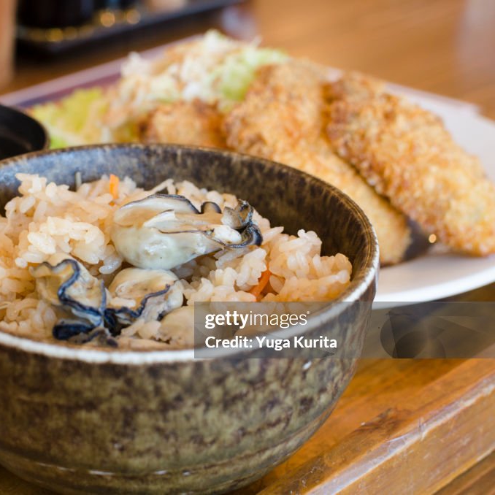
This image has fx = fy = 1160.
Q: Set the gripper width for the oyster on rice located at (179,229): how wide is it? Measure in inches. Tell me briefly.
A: 0.8 inches wide.
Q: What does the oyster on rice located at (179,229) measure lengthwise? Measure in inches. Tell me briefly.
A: Looks like 1.6 inches.
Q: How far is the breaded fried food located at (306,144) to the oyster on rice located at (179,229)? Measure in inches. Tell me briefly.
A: About 5.8 inches.
